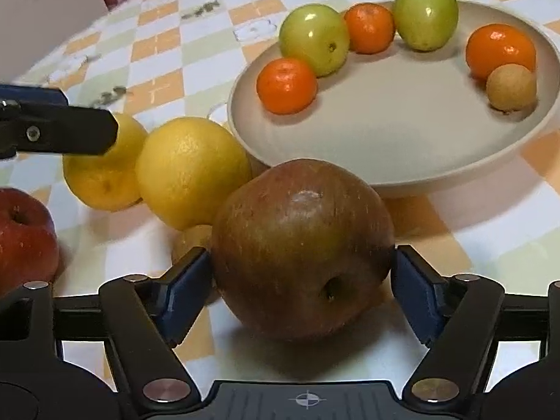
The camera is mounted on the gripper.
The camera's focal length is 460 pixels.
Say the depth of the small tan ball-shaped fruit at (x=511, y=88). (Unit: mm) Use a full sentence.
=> In this image, the depth of the small tan ball-shaped fruit at (x=511, y=88) is roughly 223mm.
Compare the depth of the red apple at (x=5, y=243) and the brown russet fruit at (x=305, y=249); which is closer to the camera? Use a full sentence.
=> Between the red apple at (x=5, y=243) and the brown russet fruit at (x=305, y=249), the one that comes first in depth is the brown russet fruit.
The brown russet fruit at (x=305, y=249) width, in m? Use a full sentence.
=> The breadth of the brown russet fruit at (x=305, y=249) is about 0.056m.
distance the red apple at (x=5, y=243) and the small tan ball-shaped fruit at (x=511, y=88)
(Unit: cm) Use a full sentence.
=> A string stretched from the red apple at (x=5, y=243) to the small tan ball-shaped fruit at (x=511, y=88) would measure 27.2cm.
